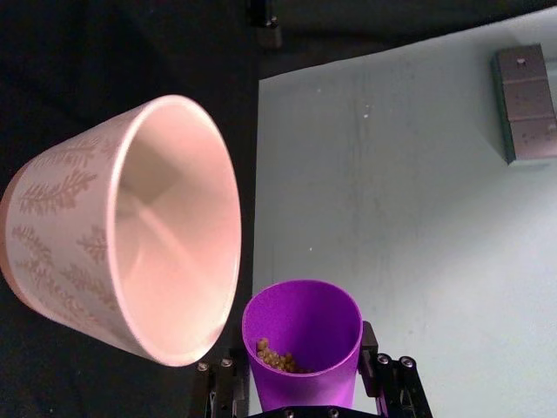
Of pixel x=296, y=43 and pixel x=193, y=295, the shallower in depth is pixel x=193, y=295.
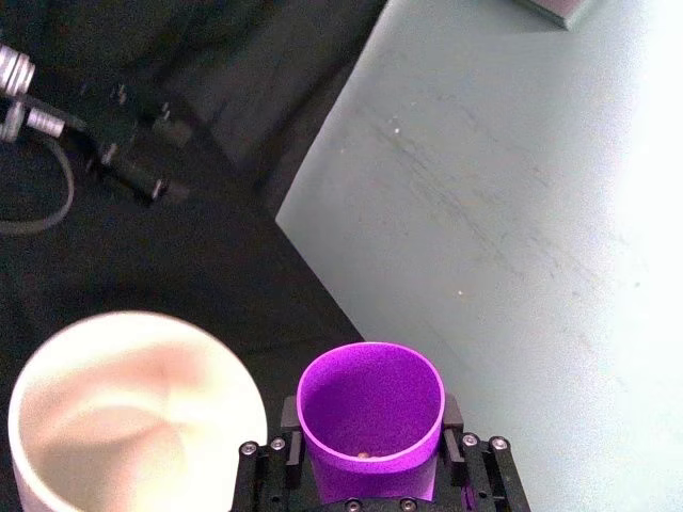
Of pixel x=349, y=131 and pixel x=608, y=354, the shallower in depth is pixel x=608, y=354.
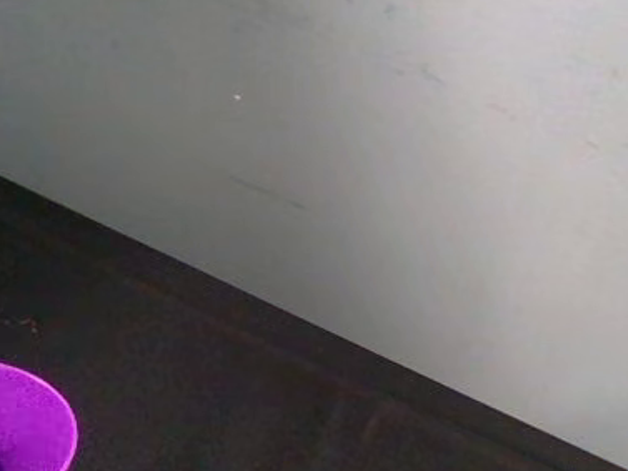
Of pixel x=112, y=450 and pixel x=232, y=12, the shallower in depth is pixel x=112, y=450.
